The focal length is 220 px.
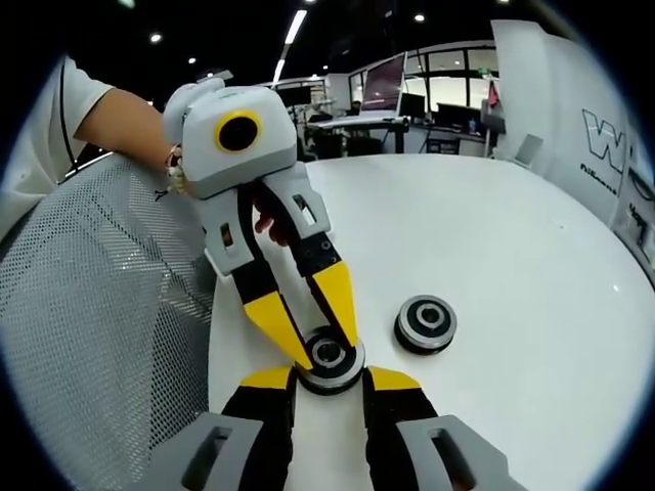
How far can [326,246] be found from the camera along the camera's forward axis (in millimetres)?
127

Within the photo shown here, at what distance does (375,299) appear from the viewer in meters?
0.170

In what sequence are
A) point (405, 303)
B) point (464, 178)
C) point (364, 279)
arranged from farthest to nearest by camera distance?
point (464, 178), point (364, 279), point (405, 303)

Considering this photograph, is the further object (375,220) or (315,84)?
(315,84)

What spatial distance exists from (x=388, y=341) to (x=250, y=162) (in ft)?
0.485

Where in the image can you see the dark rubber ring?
(308, 377)

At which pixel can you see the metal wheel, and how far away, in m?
(330, 358), 0.116 m

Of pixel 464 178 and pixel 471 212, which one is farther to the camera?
pixel 464 178

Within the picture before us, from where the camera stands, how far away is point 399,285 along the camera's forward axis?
17.8 cm

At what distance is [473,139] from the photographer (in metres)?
1.549

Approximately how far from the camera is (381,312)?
0.159 metres

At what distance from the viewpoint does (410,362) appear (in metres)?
0.125

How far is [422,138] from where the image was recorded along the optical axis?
1.619 m

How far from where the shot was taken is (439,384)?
0.358 ft

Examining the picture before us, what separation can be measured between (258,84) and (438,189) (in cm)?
527.5

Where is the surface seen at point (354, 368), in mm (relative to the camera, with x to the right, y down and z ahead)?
(14, 60, 109)

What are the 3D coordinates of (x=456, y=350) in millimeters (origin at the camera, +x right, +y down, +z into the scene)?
(90, 64, 125)

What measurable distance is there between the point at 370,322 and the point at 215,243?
120 mm

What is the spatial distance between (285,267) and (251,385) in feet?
0.443
